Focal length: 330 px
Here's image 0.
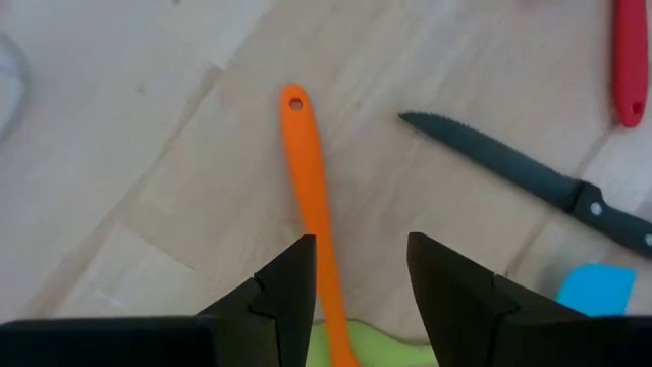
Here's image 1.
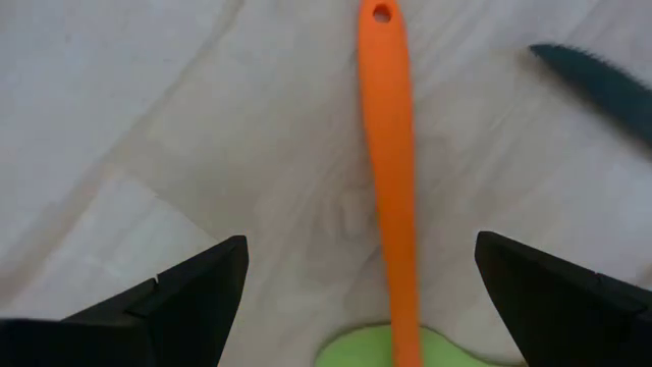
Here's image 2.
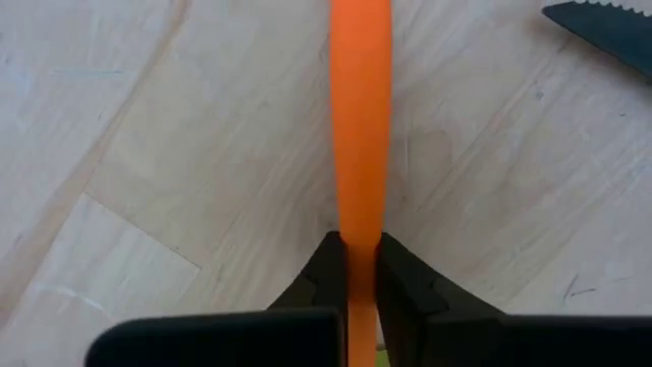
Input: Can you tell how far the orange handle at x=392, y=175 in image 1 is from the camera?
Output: ~11.4 cm.
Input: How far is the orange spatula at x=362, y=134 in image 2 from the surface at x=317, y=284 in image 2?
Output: ~3.7 cm.
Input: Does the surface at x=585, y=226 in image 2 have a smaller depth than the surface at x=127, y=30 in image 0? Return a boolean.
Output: True
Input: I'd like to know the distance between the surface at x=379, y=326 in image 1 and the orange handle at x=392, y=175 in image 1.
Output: ~6.4 cm.
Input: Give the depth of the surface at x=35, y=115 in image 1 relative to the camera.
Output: ~11.3 cm.
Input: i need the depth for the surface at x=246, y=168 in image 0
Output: ~16.6 cm.
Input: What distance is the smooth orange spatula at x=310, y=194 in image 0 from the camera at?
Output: ~16.3 cm.
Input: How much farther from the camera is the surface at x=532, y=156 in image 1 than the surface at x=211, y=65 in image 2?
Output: 3.5 cm.
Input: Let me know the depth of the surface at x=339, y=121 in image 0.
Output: ~16.9 cm.
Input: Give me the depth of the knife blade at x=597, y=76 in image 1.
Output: ~11.6 cm.
